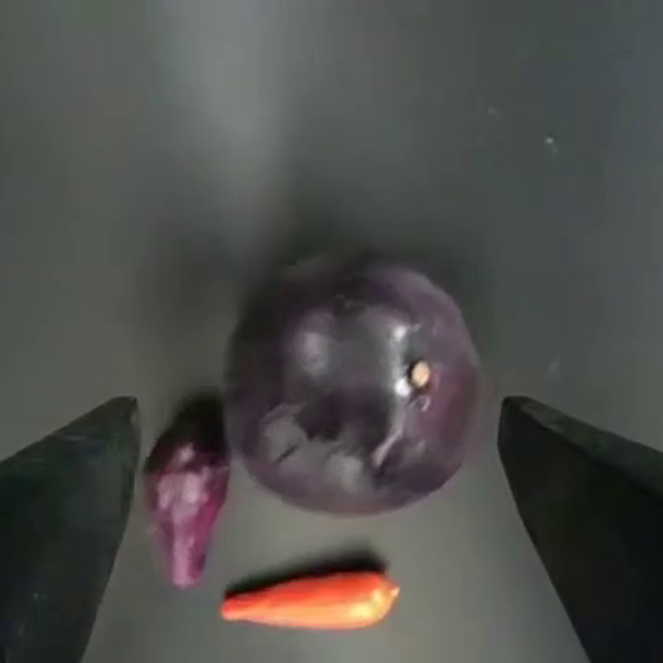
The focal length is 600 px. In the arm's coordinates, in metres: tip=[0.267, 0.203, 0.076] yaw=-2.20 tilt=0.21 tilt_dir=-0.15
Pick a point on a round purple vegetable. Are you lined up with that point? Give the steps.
Round purple vegetable: at (354, 383)
Going straight down, the gripper lands at: (336, 391)
Offset right in the image ≈ 0.004 m
Offset up in the image ≈ 0.002 m
Image right, in the arm's axes = (cos(yaw), sin(yaw)) = (cos(-2.20), sin(-2.20)) = (-0.589, -0.808)
Image up, in the arm's axes = (-sin(yaw), cos(yaw)) = (0.808, -0.589)
Move = offset right × image right + offset up × image up = 0.004 × (-0.589, -0.808) + 0.002 × (0.808, -0.589) = (-0.001, -0.004) m
Goal = tip + move = (0.267, 0.203) + (-0.001, -0.004) = (0.266, 0.199) m
Length of the move = √((-0.001)² + (-0.004)²) = 0.004 m
Lined up (within 0.02 m)? 0.004 < 0.02, so yes
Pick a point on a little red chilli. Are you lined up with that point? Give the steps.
Little red chilli: at (312, 599)
Going straight down, the gripper lands at: (336, 391)
Offset right in the image ≈ -0.006 m
Offset up in the image ≈ -0.081 m
Image right, in the arm's axes = (cos(yaw), sin(yaw)) = (cos(-2.20), sin(-2.20)) = (-0.589, -0.808)
Image up, in the arm's axes = (-sin(yaw), cos(yaw)) = (0.808, -0.589)
Move = offset right × image right + offset up × image up = -0.006 × (-0.589, -0.808) + (-0.081) × (0.808, -0.589) = (-0.062, 0.053) m
Goal = tip + move = (0.267, 0.203) + (-0.062, 0.053) = (0.205, 0.256) m
Length of the move = √((-0.062)² + 0.053²) = 0.082 m
Lined up (within 0.02 m)? 0.082 ≥ 0.02, so no
